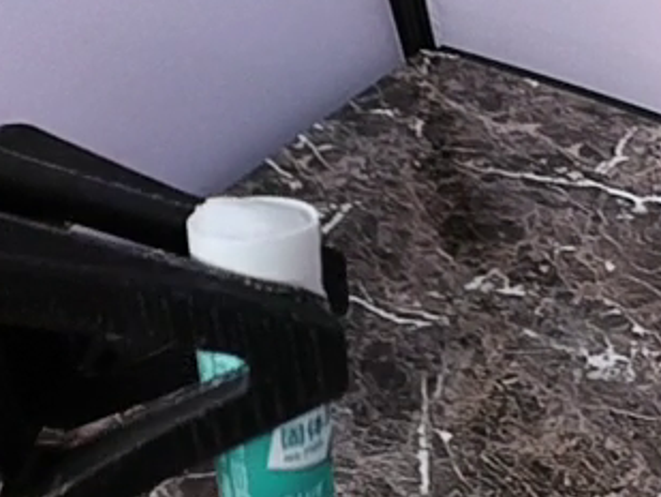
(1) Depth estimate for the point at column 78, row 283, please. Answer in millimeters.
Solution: About 101 millimeters.
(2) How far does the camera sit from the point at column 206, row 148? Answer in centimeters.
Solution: About 71.4 centimeters.
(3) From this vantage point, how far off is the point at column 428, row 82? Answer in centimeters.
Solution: About 74.1 centimeters.
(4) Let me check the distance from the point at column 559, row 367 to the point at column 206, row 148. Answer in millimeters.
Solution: About 415 millimeters.
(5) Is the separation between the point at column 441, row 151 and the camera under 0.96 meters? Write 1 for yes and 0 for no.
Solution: 1
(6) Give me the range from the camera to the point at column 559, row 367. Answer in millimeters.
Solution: About 450 millimeters.
